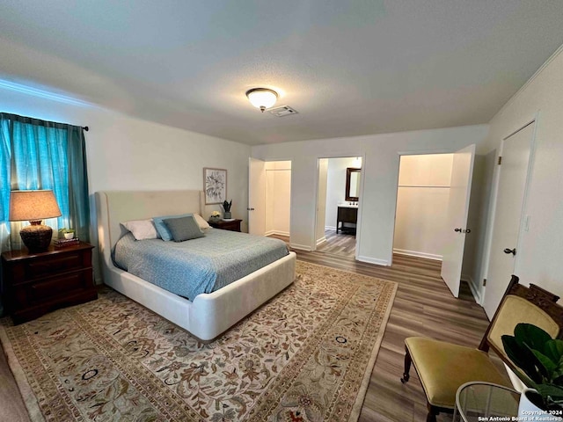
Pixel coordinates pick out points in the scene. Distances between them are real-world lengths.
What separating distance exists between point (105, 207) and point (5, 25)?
78.3 inches

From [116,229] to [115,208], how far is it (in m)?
0.29

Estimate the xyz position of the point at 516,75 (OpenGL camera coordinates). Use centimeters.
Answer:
(194, 112, -188)

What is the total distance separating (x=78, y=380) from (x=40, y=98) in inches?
114

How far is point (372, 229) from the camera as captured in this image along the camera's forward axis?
4.24 meters

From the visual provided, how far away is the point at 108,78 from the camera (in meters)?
2.10

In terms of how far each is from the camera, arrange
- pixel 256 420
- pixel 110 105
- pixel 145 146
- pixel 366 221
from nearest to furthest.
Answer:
pixel 256 420
pixel 110 105
pixel 145 146
pixel 366 221

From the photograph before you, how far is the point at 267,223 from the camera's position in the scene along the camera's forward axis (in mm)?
6633

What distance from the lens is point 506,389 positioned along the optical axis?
40.3 inches

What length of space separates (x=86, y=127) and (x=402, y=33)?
3489 mm

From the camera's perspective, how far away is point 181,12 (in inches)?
50.3

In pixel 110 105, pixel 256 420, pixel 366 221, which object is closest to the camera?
pixel 256 420

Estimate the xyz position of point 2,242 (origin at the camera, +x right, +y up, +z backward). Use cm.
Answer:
(-289, -32, -235)

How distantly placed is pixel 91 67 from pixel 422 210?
5.47 m

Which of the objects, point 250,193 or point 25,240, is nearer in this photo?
point 25,240

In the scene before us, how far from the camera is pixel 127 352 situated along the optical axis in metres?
1.89

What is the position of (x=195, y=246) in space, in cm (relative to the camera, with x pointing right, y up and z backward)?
(-104, -43, -275)

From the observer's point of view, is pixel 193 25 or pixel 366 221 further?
pixel 366 221

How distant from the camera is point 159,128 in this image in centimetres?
362

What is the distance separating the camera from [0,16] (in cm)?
133

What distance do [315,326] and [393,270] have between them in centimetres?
229

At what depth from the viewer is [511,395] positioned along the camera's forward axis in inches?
39.5

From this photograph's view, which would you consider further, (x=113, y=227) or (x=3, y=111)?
(x=113, y=227)
